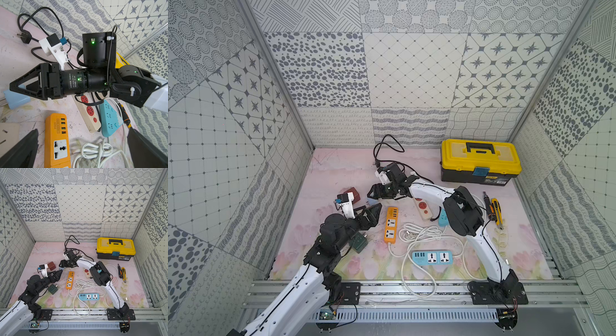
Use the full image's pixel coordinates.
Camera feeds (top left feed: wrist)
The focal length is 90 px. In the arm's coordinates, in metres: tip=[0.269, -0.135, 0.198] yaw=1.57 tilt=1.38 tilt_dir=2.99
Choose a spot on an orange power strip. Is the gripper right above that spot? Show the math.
Orange power strip: pixel (57, 138)
Going straight down, the gripper lands at: (25, 166)
Error right in the image ≈ 0.042 m
Error up in the image ≈ 0.049 m
Image right, in the arm's axes = (cos(yaw), sin(yaw)) = (cos(1.57), sin(1.57)) = (0.001, 1.000)
Image up, in the arm's axes = (-sin(yaw), cos(yaw)) = (-1.000, 0.001)
Move = error right * image right + error up * image up = 0.042 * (0.001, 1.000) + 0.049 * (-1.000, 0.001) = (-0.049, 0.042) m
Target = tip + move = (0.269, -0.135) + (-0.049, 0.042) = (0.220, -0.093) m
Length of the move = sqrt((-0.049)^2 + 0.042^2) = 0.065 m
Lined up (within 0.02 m)? 0.065 >= 0.02, so no
